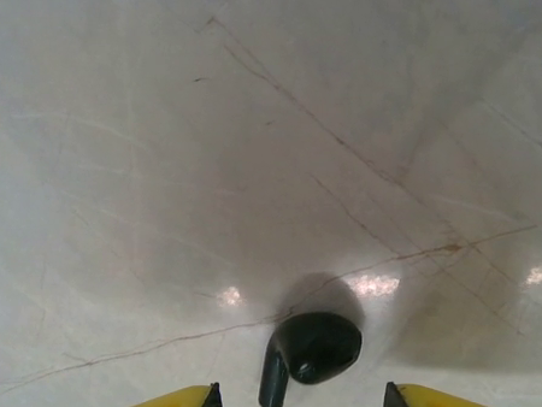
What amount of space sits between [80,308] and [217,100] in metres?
0.065

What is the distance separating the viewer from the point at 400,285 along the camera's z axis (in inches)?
3.59

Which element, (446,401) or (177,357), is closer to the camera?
(446,401)

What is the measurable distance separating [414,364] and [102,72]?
3.35 inches

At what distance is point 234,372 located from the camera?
0.366 ft

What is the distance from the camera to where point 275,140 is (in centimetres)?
8.6

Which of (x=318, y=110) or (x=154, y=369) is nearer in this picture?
(x=318, y=110)

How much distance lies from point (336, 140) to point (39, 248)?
0.074 metres

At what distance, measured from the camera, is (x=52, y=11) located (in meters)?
0.088

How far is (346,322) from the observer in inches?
3.75

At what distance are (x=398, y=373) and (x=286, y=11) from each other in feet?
0.248

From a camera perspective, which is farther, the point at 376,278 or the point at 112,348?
the point at 112,348

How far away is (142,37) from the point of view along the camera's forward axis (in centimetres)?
8.5

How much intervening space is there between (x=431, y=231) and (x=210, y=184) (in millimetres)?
43

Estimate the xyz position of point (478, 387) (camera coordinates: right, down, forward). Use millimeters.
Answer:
(44, 39, 95)

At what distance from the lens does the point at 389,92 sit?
0.078 metres

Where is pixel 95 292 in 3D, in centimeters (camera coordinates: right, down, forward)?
(-4.1, 2.1, 11.3)

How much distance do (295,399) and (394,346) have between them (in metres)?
0.029

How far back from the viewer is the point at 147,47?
0.282 feet

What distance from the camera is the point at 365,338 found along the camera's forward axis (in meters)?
0.098

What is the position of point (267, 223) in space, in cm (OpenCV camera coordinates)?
(-0.1, 0.4, 9.3)
